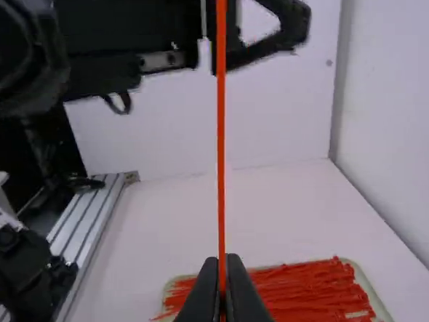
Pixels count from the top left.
In this photo, of the spot at pixel column 359, row 198 and the spot at pixel column 90, row 305, the more distant one is the spot at pixel column 359, row 198.
The distance between the camera and the spot at pixel column 188, row 29 comes out to 17.6 cm.
Measured from the camera, the spot at pixel column 107, row 136 is 85.2 cm away.
The actual distance between the spot at pixel column 90, row 305 and the spot at pixel column 359, row 198 is close to 66.5 cm.
Along the camera's viewing axis, the spot at pixel column 362, row 162 is 76.9 cm out.
